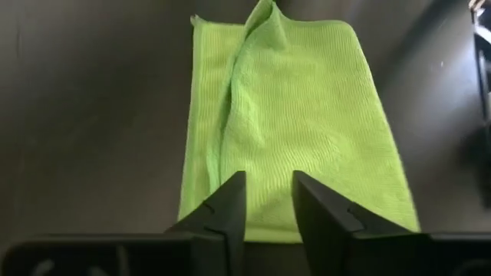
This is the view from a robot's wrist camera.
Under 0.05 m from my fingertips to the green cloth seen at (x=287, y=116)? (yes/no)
No
